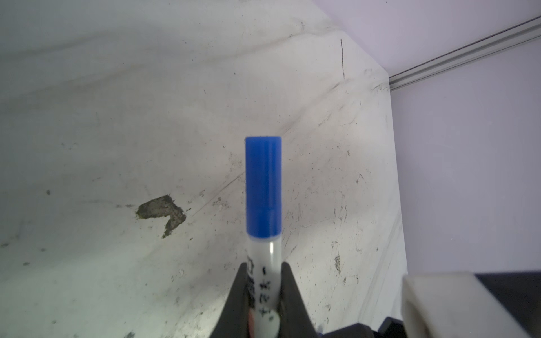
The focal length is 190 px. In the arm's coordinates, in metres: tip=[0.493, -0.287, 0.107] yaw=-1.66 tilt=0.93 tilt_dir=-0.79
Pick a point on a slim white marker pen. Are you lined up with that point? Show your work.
Slim white marker pen: at (264, 254)
Where the gripper would land if lowered straight down: (198, 250)
Gap right in the picture ≈ -0.018 m (measured parallel to the ground, though from here the point appears right of the landing spot)
Gap up in the picture ≈ 0.015 m (measured parallel to the ground, though from here the point appears below the landing spot)
Picture right, in the arm's axes = (cos(yaw), sin(yaw)) = (cos(-1.66), sin(-1.66)) = (-0.089, -0.996)
Picture up, in the arm's axes = (-sin(yaw), cos(yaw)) = (0.996, -0.089)
Move = gap right × picture right + gap up × picture up = -0.018 × (-0.089, -0.996) + 0.015 × (0.996, -0.089) = (0.017, 0.017) m
New position = tip + move = (0.493, -0.287) + (0.017, 0.017) = (0.510, -0.270) m
Distance to move = √(0.017² + 0.017²) = 0.024 m
Lined up (within 0.02 m)? 0.024 ≥ 0.02, so no
